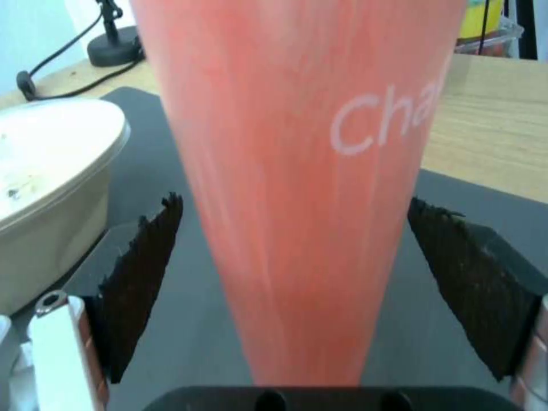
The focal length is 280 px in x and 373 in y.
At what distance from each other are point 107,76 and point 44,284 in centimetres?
40.3

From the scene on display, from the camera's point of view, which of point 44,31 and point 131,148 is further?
point 44,31

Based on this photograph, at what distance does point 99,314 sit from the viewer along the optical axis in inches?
2.85

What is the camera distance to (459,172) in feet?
0.789

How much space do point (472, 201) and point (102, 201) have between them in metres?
0.286

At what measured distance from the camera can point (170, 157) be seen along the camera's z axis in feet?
0.946

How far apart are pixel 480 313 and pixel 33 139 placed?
0.308 m

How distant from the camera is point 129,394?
144mm

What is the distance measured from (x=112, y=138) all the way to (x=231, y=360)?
0.150 metres

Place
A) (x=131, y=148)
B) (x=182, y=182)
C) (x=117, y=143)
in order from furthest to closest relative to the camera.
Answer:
(x=131, y=148)
(x=182, y=182)
(x=117, y=143)

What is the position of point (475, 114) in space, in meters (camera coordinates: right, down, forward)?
(0.215, -0.073, 0.296)

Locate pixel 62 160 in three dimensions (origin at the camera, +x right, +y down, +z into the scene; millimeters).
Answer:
(-177, -27, 229)

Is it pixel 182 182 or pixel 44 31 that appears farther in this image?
pixel 44 31

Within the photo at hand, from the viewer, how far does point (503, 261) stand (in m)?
0.079

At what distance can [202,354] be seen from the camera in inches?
6.02

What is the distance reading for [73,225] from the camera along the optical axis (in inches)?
7.68

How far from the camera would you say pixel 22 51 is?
838 mm
